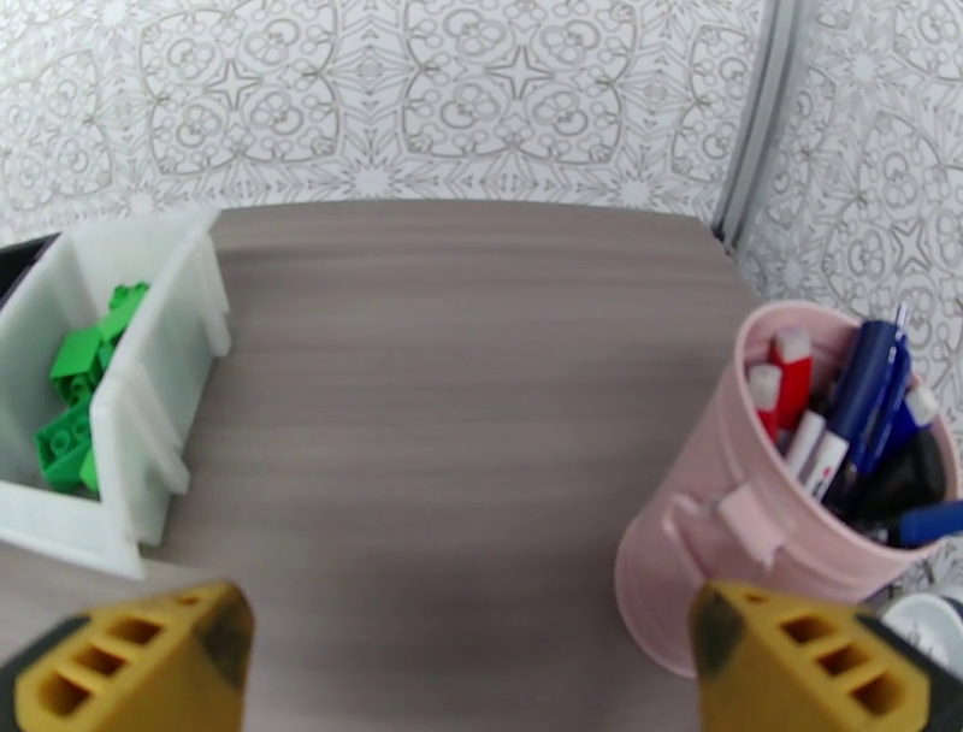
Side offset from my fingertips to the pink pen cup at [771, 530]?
2.6 inches to the right

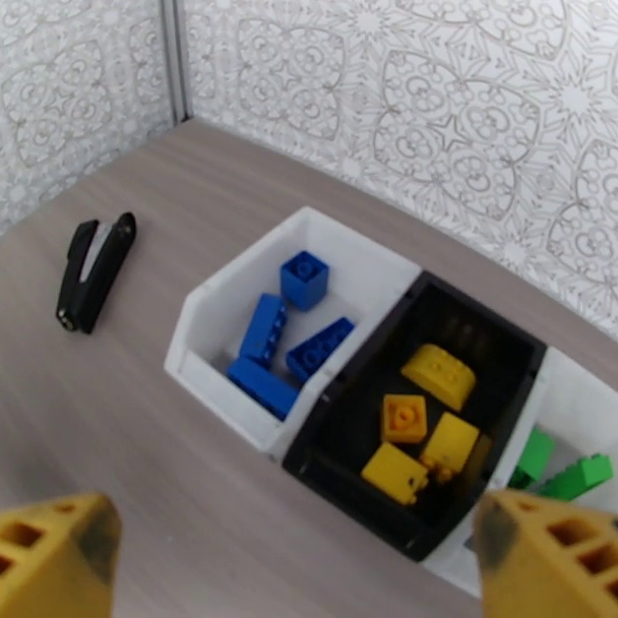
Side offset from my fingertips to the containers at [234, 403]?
2.0 inches to the left

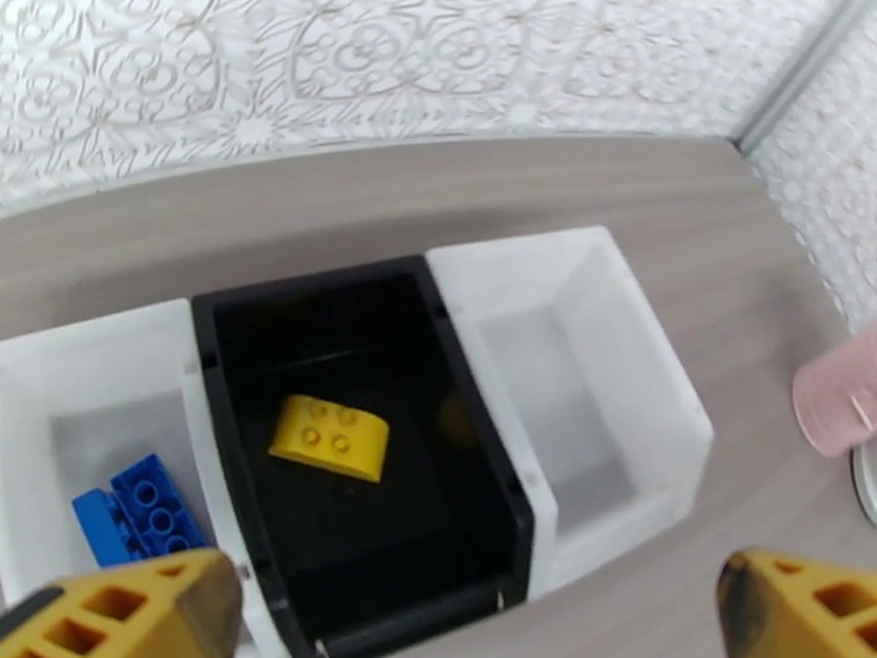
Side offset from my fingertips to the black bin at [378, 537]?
2.0 inches to the left

